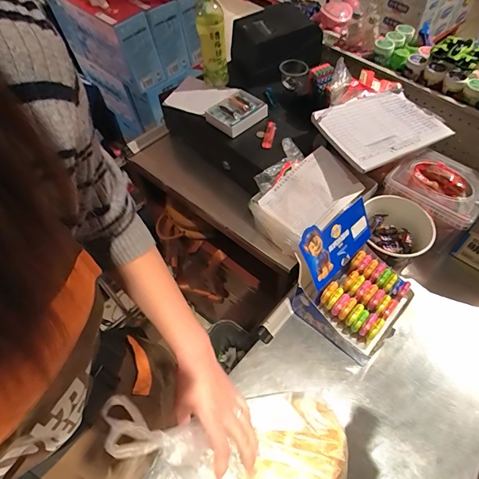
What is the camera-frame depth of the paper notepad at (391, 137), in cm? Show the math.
Edge pixels: (311, 118), (454, 134)
Actual span across the view ≈ 31.8 cm
Apparent span = √((454 - 311)² + (134 - 118)²) = 144 px
Focal length ≈ 350 px
Depth = focal length × actual span / apparent span = 350 × 31.8 / 144 = 77.3 cm
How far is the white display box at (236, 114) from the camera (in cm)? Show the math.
Edge pixels: (215, 127), (259, 99)
Actual span across the view ≈ 12.3 cm
Apparent span = √((259 - 215)² + (127 - 99)²) = 52 px
Depth = focal length × actual span / apparent span = 350 × 12.3 / 52 = 82.8 cm
